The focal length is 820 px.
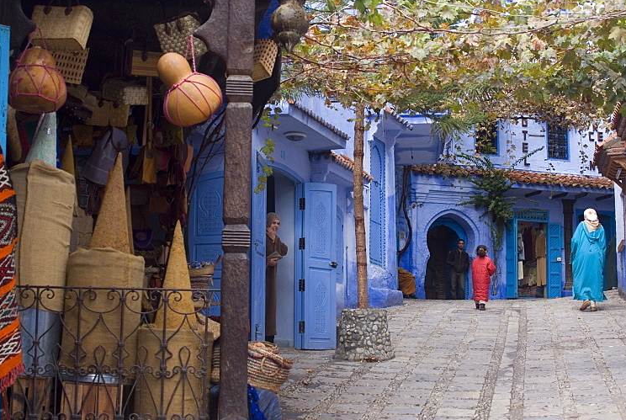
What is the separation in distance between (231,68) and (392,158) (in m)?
14.3

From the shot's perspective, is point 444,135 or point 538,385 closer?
point 538,385

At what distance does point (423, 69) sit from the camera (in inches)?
304

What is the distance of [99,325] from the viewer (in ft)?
15.6

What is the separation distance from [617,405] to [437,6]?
11.9 feet

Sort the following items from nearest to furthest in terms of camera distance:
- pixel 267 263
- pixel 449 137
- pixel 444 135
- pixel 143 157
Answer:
pixel 143 157, pixel 267 263, pixel 444 135, pixel 449 137

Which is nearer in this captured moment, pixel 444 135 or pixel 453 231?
pixel 444 135

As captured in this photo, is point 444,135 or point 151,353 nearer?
point 151,353

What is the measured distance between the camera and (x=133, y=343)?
4.75m

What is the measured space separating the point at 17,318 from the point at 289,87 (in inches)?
200

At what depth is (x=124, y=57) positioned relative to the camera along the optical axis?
20.6ft

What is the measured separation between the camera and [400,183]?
2141 centimetres

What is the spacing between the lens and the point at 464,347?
34.7 feet

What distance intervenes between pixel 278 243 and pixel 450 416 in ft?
12.6

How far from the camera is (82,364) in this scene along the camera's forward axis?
4702 millimetres

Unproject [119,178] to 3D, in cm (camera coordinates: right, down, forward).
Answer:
(-119, -19, 511)

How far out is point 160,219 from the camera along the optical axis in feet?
23.4

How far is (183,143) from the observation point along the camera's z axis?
22.5 feet

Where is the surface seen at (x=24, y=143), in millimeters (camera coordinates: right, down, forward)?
(-1737, -402, 5043)

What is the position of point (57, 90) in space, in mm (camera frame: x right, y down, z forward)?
(-1406, -660, 4593)

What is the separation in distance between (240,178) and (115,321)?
3.73 feet

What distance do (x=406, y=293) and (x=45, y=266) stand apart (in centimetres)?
1566

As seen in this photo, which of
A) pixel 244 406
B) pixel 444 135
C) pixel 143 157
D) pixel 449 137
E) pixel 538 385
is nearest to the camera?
pixel 244 406
